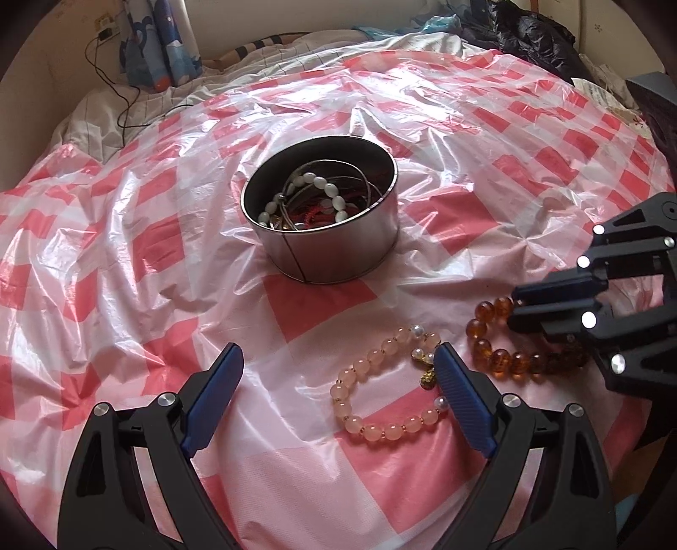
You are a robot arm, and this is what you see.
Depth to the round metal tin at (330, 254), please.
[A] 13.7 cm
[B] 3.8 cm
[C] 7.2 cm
[A]
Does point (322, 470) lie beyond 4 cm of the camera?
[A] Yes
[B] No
[A]
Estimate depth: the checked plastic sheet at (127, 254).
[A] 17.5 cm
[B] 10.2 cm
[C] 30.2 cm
[A]
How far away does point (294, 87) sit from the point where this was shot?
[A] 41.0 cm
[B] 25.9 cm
[A]
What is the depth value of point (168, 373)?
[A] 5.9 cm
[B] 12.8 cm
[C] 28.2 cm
[B]
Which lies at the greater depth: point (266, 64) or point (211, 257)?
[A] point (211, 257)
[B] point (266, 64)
[B]
